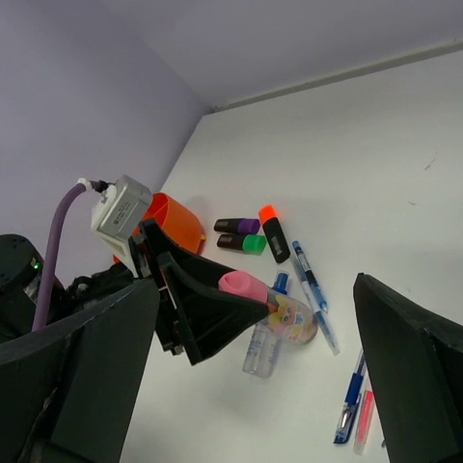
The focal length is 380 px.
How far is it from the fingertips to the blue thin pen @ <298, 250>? The gap is 35.7 cm.
